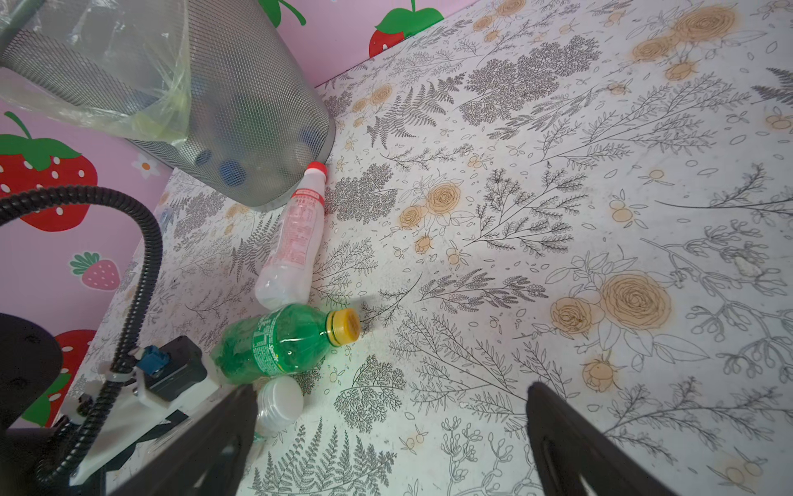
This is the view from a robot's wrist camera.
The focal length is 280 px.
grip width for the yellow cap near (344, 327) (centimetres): 3.1
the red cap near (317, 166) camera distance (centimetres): 41.5
